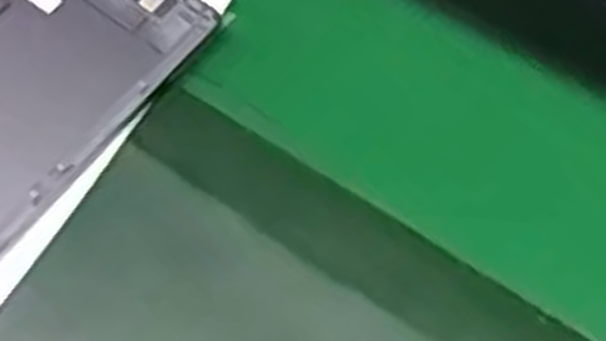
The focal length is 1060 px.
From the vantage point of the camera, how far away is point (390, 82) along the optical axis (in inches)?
28.09

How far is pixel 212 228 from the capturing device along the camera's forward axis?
509 mm

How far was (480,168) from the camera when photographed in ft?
2.36

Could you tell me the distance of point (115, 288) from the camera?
49.5 cm

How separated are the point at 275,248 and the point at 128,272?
71mm

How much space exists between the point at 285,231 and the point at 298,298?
1.85 inches

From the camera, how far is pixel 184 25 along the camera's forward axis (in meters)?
0.55

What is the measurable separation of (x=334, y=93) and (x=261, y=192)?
20.1 cm

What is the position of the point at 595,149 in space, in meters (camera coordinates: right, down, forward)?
(0.182, -0.013, 0.685)

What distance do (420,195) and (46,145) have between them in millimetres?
303

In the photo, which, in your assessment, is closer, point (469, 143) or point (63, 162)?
point (63, 162)

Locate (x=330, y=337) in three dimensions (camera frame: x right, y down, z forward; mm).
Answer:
(12, 77, 495)

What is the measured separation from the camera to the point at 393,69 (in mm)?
711

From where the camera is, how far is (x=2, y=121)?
527 mm

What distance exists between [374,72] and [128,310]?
0.29 meters

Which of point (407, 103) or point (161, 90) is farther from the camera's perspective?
point (407, 103)

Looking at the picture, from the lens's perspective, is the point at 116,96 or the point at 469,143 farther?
the point at 469,143

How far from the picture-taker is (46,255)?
0.50 metres

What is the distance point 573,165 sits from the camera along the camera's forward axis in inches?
27.29

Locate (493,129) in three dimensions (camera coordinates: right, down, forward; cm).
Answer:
(12.4, -2.7, 70.8)
